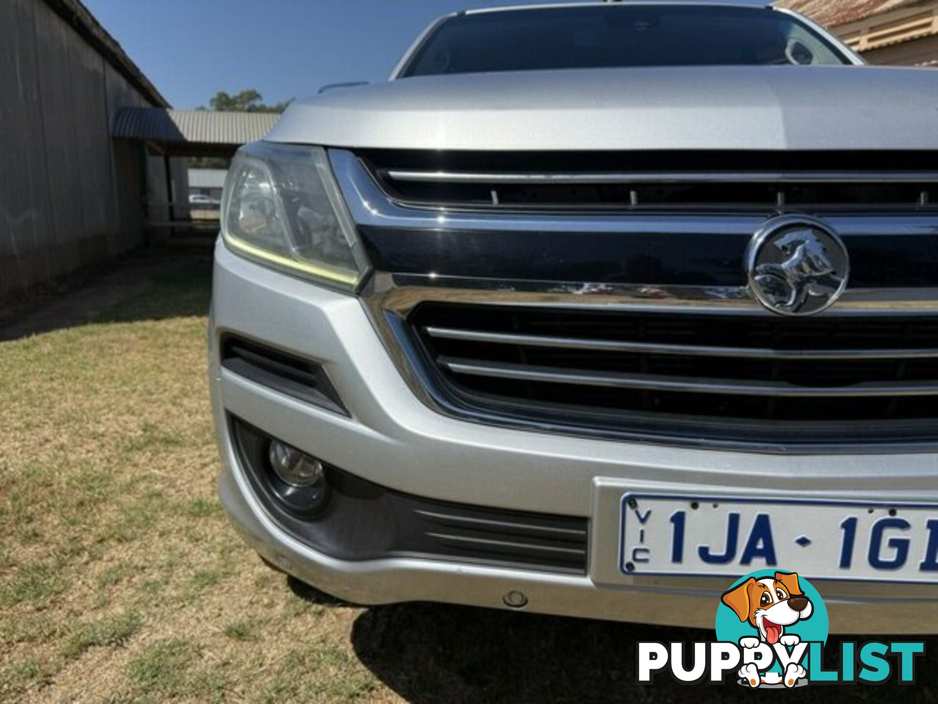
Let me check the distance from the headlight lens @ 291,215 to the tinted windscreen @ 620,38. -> 4.7 feet
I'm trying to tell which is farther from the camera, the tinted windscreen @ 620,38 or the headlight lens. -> the tinted windscreen
